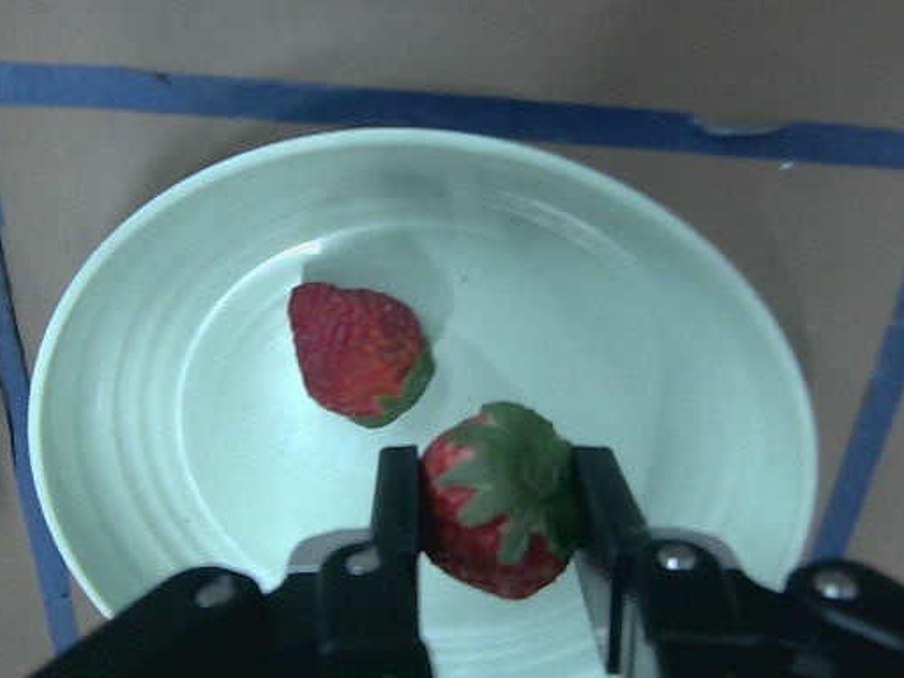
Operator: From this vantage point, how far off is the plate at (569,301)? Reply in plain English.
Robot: The plate at (569,301) has a depth from the camera of 0.204 metres.
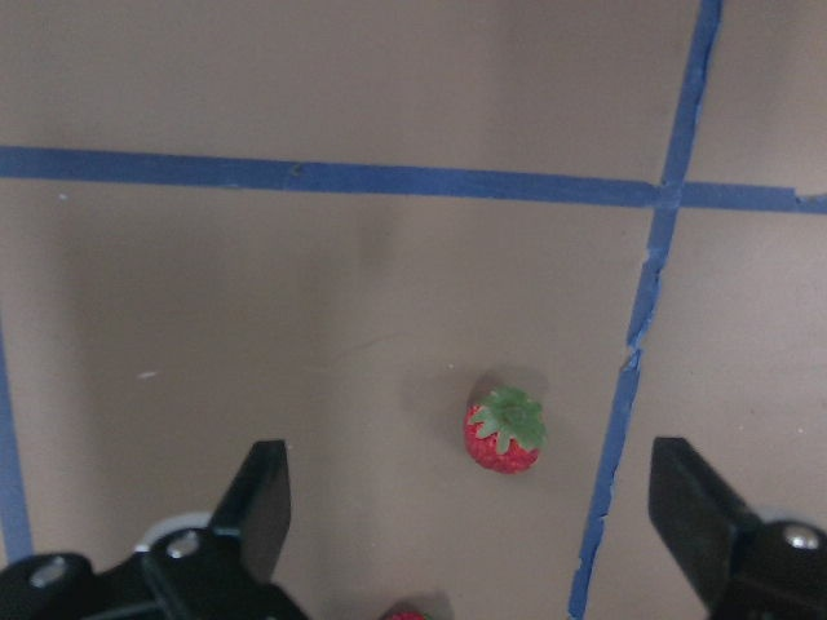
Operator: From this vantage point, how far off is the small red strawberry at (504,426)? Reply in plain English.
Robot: The small red strawberry at (504,426) has a depth from the camera of 0.217 metres.
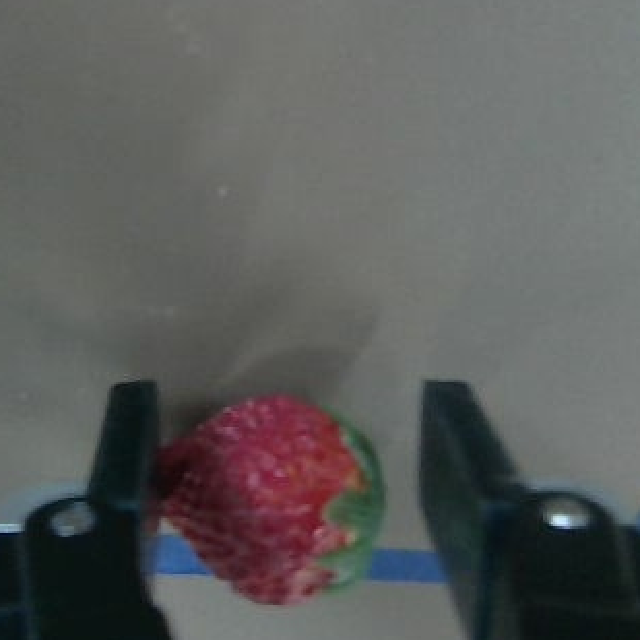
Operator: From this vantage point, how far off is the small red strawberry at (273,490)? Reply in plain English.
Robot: The small red strawberry at (273,490) has a depth from the camera of 0.147 metres.
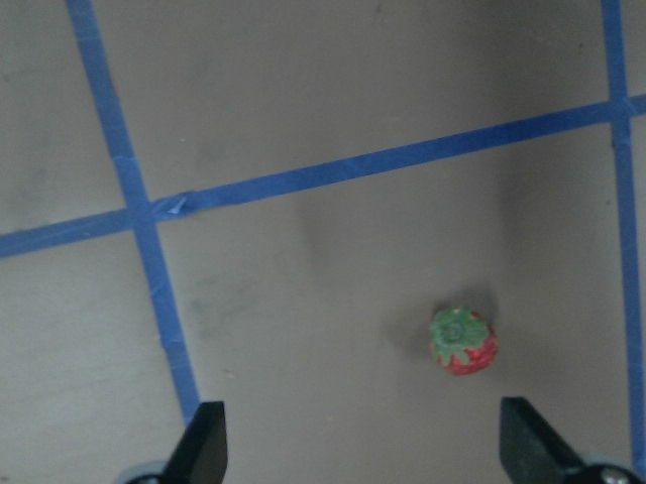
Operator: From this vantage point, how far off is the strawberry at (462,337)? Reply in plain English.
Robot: The strawberry at (462,337) has a depth from the camera of 0.216 metres.
